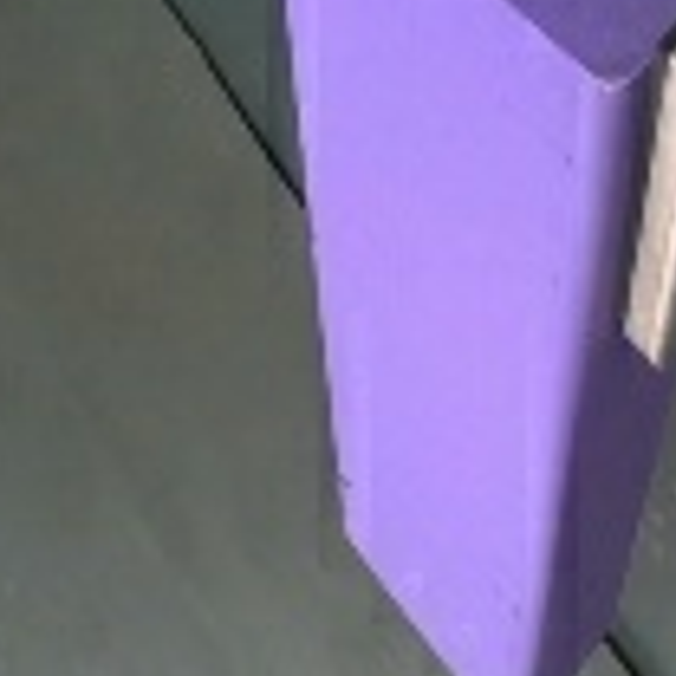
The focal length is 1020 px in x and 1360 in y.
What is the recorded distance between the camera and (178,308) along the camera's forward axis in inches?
18.39

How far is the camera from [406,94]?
13.2cm

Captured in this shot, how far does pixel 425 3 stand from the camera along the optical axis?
11.9cm

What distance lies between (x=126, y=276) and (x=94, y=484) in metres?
0.075

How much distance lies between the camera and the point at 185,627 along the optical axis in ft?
1.376

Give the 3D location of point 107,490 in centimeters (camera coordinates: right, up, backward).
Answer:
(-9.6, -4.8, -44.3)

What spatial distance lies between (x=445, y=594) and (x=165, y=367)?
275mm

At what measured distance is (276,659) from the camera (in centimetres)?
41.0

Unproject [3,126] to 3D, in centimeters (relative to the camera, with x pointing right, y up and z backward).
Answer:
(-16.1, 7.7, -51.3)

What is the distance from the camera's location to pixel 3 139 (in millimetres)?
510

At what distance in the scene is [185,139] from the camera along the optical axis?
1.631 ft

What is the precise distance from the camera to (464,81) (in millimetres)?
120

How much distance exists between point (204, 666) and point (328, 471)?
76 millimetres

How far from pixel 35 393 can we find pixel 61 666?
0.093m

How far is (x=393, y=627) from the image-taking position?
0.408 metres

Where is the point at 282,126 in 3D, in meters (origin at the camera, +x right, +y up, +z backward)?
(-0.025, 0.076, -0.491)

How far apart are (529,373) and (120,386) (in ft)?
1.122
